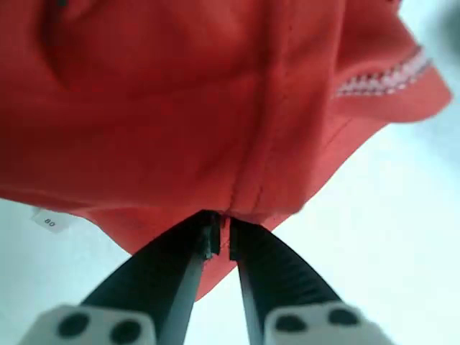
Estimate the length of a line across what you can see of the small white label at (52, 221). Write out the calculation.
Real size ≈ 1.7 cm
Edge pixels: (32, 216), (68, 225)
Apparent size = √((68 - 32)² + (225 - 216)²) = 37 px
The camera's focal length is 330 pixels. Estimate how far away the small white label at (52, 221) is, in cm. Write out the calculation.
Depth = focal length · real size / apparent size = 330 · 1.7 / 37 = 15.2 cm
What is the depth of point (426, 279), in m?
0.170
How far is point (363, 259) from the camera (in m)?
0.165
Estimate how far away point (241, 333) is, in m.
0.174
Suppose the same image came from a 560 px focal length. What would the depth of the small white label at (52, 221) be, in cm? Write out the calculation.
Depth = focal length · real size / apparent size = 560 · 1.7 / 37 = 25.7 cm
